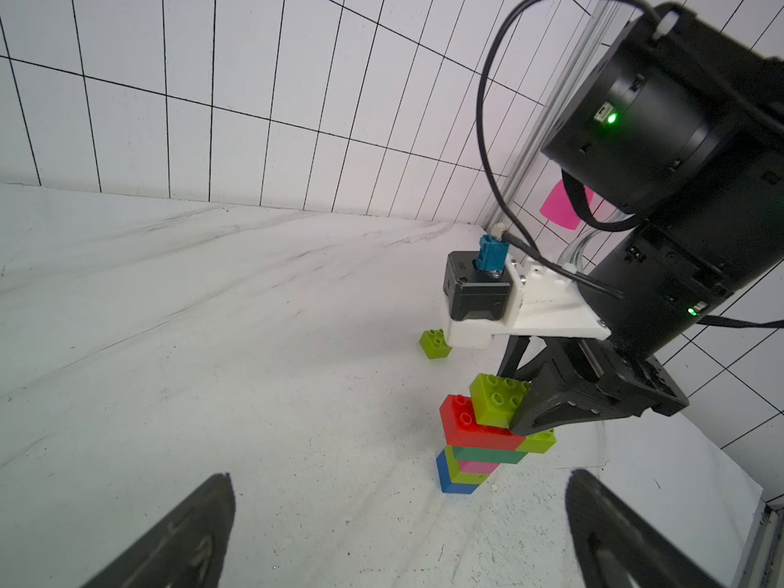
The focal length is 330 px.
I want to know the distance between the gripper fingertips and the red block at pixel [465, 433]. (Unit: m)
Approximately 0.170 m.
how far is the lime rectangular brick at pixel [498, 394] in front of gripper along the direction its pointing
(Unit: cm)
Approximately 12.9 cm.
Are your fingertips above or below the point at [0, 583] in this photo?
Above.
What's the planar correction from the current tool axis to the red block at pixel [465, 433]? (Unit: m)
Right by 0.055 m, then down by 0.110 m.
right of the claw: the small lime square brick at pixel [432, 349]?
Yes.
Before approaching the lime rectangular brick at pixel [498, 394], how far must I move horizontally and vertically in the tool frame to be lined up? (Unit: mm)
Right by 80 mm, then down by 86 mm.
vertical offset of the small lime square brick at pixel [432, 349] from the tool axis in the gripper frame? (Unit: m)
Down by 0.162 m.
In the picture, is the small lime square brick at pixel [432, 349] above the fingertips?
Yes.
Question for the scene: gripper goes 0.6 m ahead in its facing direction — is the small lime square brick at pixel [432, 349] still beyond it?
No.
